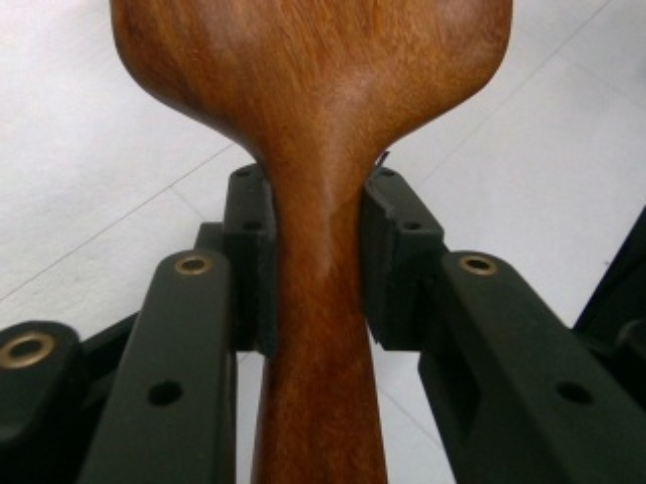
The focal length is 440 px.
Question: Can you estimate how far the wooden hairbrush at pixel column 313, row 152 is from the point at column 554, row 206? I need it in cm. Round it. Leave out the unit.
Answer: 24

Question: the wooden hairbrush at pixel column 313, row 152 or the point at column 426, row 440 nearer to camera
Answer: wooden hairbrush at pixel column 313, row 152

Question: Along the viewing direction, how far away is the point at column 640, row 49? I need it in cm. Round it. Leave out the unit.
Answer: 38

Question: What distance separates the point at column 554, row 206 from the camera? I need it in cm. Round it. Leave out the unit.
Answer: 28

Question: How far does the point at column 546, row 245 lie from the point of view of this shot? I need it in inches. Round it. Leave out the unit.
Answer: 10

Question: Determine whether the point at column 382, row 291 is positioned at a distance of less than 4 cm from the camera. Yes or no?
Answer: no

